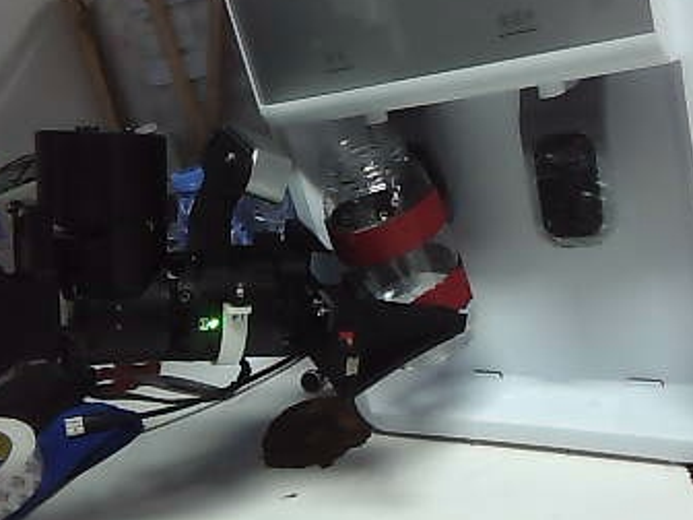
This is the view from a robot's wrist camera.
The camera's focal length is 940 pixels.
depth of the bottle @ (386,213): 19.2 inches.
the bottle @ (386,213) real-world length: 4.1 inches.
the bottle @ (386,213) width estimate: 2.5 inches.
